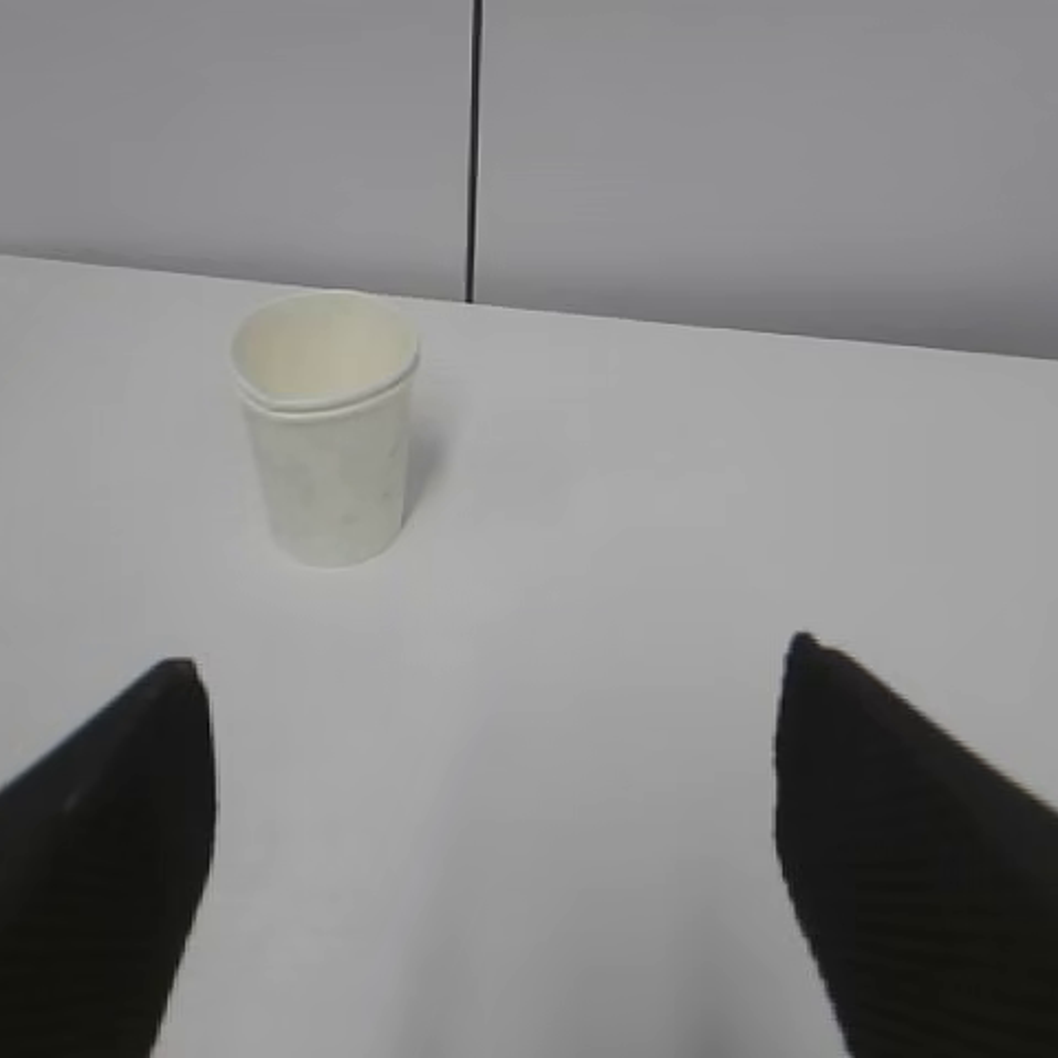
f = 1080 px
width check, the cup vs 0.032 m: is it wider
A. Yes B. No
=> A
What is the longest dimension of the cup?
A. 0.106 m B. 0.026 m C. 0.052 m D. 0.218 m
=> A
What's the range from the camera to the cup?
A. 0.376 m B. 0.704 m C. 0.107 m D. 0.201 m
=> A
